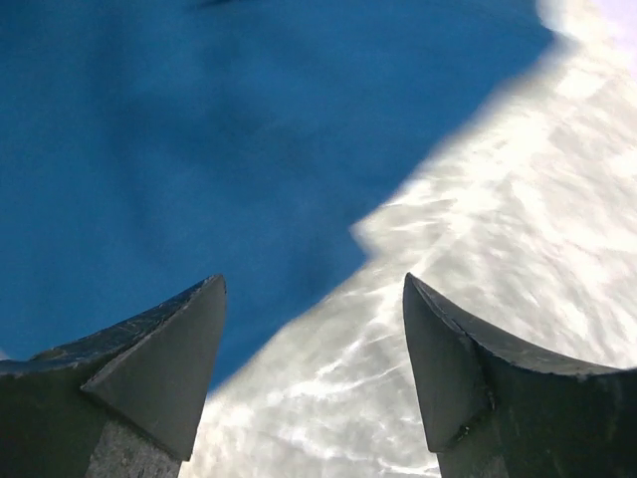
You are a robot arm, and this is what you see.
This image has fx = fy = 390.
How do the spot at (581, 226) and the spot at (187, 67) compare, which is closer to the camera?
the spot at (187, 67)

What's the camera's distance to the spot at (499, 142)? A rough figure will do.
about 0.27 m

In three-dimensional space, how far apart are the spot at (335, 360) and the spot at (581, 226)? A rough figure will do.
about 0.21 m

Could you estimate how much farther the spot at (335, 360) is from the camera than the spot at (105, 402)? A rough figure will do.
about 0.19 m

Which one is closer up, the spot at (289, 85) or the spot at (158, 343)?
the spot at (158, 343)

